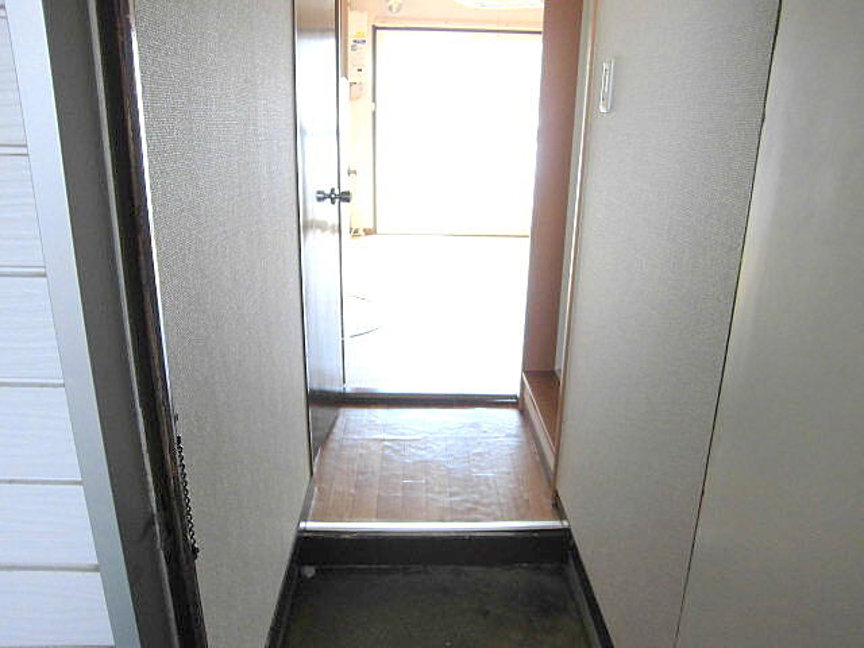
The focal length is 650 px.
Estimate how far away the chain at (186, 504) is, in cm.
98.6
